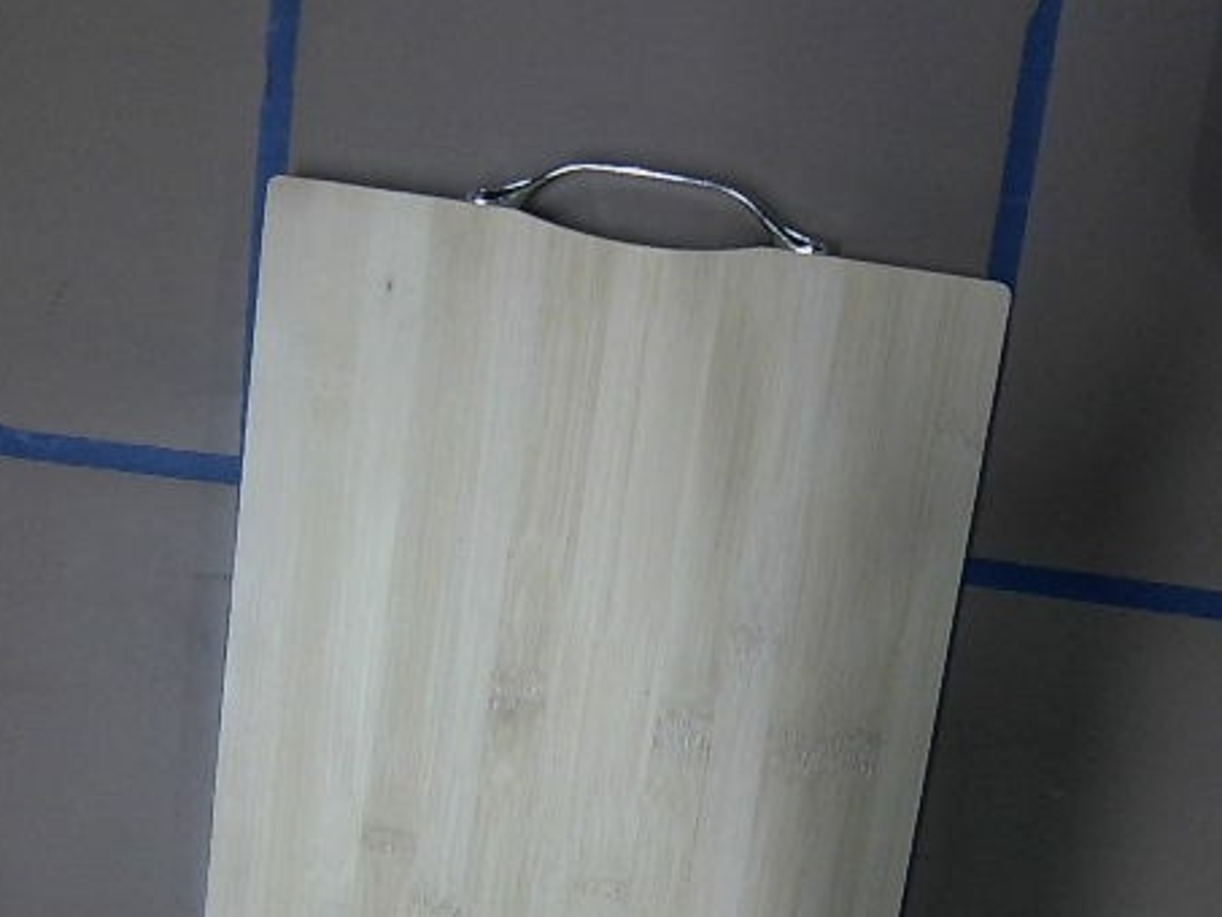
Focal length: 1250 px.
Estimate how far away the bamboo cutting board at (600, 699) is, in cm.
42.4
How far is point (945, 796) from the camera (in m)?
0.431
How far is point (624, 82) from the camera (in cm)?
39.6
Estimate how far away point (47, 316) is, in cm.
41.7
